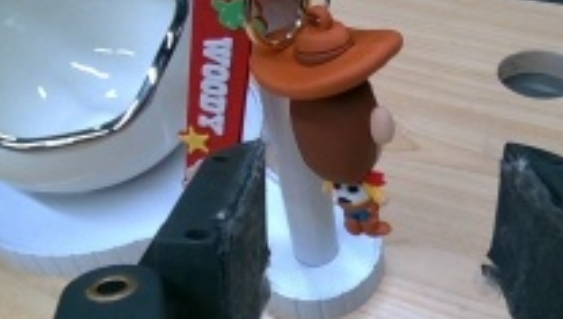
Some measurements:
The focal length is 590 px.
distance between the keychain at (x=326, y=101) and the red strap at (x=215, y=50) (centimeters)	3.7
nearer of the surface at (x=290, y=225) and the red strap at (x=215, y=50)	red strap at (x=215, y=50)
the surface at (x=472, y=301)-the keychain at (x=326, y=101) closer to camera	keychain at (x=326, y=101)
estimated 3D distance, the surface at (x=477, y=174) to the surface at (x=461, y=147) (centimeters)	2.2
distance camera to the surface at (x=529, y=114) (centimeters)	32.0
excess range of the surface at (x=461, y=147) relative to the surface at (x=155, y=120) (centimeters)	4.1
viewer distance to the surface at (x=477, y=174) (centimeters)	29.3
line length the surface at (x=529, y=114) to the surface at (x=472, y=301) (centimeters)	13.0
